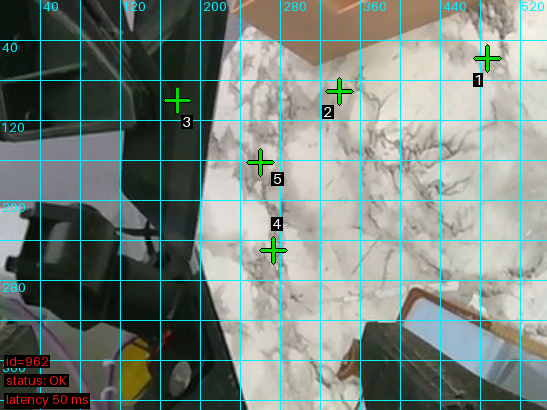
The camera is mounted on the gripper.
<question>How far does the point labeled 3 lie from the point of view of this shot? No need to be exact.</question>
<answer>Approximately 8 inches</answer>
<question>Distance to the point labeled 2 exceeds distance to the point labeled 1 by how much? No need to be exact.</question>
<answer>Approximately 5 inches</answer>
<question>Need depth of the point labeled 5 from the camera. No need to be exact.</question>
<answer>Approximately 24 inches</answer>
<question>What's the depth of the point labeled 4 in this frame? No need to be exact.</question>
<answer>Approximately 21 inches</answer>
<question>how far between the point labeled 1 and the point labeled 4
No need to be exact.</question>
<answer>Approximately 8 inches</answer>
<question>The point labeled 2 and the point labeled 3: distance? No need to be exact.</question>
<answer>Approximately 14 inches</answer>
